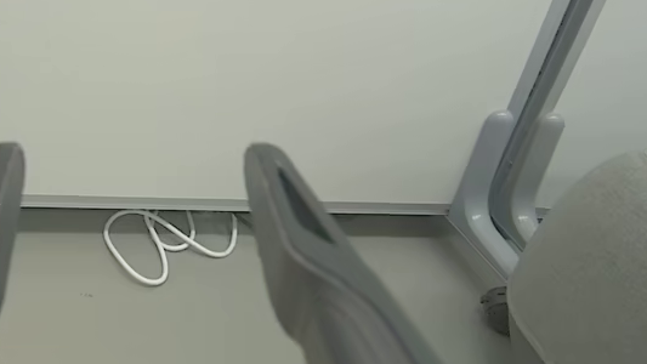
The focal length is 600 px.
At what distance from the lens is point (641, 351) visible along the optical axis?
58.9cm

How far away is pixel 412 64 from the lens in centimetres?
81.9

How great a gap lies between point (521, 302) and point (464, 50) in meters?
0.317

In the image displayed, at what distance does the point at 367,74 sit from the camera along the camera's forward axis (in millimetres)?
805

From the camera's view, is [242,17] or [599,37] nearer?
[242,17]

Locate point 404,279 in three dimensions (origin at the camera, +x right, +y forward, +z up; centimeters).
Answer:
(10.9, 92.9, -13.6)

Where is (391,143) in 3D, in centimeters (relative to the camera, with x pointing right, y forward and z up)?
(9.0, 88.3, 5.5)

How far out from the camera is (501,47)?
84.8 centimetres

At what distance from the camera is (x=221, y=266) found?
0.851m

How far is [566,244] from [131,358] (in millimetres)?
472

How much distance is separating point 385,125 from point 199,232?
0.307 m

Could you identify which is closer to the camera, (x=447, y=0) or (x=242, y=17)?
(x=242, y=17)

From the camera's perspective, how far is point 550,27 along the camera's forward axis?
854mm

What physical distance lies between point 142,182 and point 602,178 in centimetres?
51.8

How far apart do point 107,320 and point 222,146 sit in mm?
269

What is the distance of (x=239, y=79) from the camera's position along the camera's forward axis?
74.6 cm

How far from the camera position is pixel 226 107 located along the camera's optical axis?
765 millimetres

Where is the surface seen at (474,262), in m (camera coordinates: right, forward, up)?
(0.217, 1.006, -0.118)

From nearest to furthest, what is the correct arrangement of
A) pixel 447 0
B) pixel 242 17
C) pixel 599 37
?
pixel 242 17, pixel 447 0, pixel 599 37

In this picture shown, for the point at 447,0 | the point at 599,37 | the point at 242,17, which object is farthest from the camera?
the point at 599,37

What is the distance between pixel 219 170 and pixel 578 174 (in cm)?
55.5

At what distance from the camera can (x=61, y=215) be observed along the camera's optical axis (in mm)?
843
